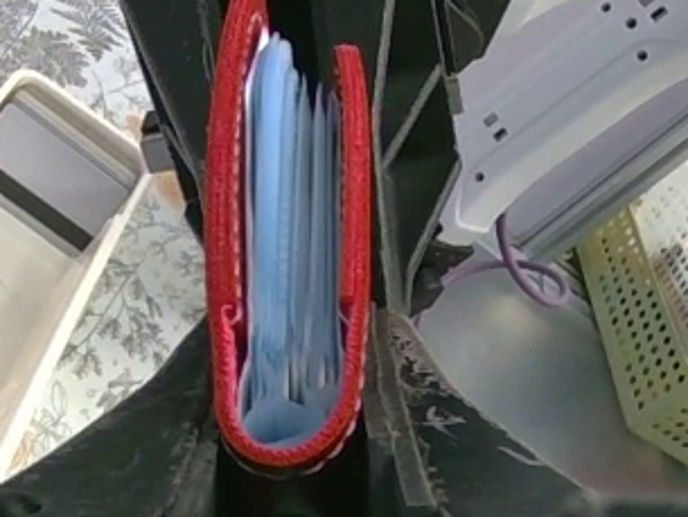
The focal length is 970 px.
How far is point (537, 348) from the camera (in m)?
0.88
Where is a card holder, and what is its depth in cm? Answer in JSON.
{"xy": [292, 168], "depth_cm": 11.6}
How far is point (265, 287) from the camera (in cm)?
10.9
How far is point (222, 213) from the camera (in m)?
0.11
